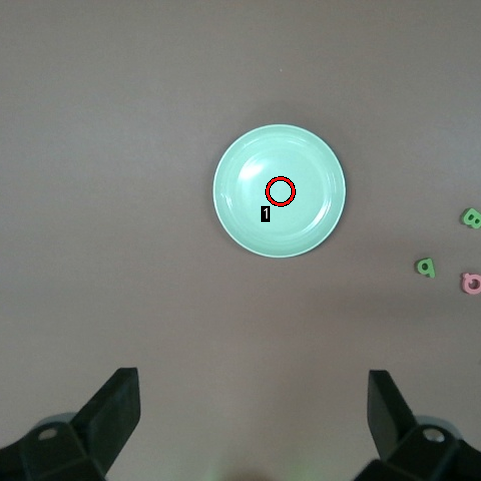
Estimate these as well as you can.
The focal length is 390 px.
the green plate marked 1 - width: 20 centimeters
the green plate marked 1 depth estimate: 61 centimeters
